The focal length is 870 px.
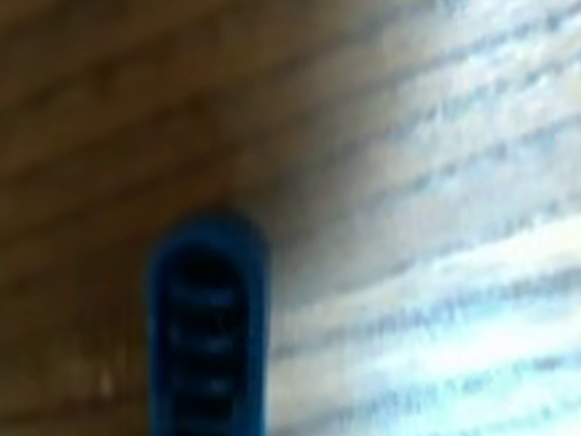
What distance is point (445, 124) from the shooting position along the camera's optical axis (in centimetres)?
8.5

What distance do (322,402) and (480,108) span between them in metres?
0.035

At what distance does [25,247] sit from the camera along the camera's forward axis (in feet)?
0.286

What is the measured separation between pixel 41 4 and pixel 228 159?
0.022 m

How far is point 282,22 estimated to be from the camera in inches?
3.18

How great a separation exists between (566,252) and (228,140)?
0.036 metres

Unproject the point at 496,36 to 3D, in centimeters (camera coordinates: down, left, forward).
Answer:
(-1.7, -1.9, 8.3)

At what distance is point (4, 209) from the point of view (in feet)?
0.279

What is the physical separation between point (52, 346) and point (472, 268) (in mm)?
45

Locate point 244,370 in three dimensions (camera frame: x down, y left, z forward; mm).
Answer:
(15, 5, 83)

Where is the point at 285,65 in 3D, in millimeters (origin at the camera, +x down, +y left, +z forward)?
(-14, 1, 82)

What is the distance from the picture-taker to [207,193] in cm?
8.6

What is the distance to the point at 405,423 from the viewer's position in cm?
9.7

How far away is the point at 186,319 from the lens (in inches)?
3.31

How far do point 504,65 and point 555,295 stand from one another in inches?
0.99

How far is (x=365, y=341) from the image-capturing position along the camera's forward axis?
0.305 feet

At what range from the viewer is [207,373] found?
84 mm
